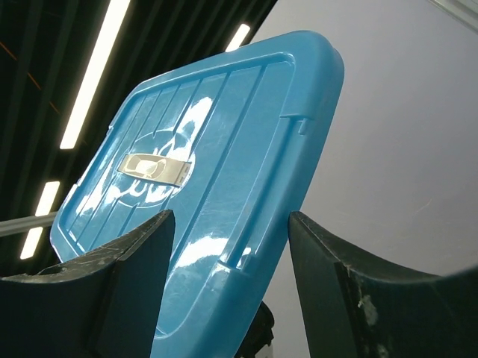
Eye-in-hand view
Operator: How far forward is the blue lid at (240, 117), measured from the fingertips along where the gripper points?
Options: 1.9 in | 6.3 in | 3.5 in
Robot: 3.5 in
